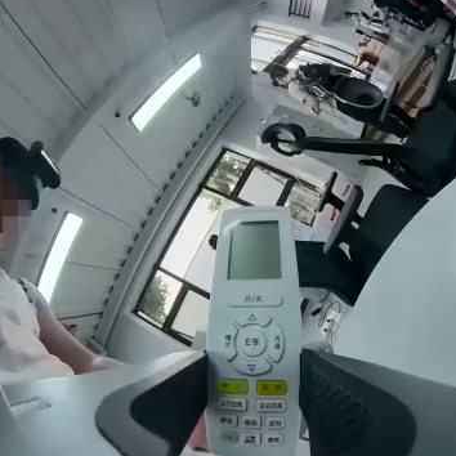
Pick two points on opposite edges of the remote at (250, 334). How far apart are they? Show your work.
Real size: about 4.9 cm
Endpoints: (205, 334), (302, 334)
Apparent size = 302 - 205 = 97 px
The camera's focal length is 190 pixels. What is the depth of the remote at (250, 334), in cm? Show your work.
Depth = focal length * real size / apparent size = 190 * 4.9 / 97 = 9.6 cm
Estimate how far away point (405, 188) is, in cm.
74.2
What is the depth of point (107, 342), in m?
2.767
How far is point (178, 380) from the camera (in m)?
0.069
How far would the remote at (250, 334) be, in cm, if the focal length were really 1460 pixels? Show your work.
Depth = focal length * real size / apparent size = 1460 * 4.9 / 97 = 73.8 cm
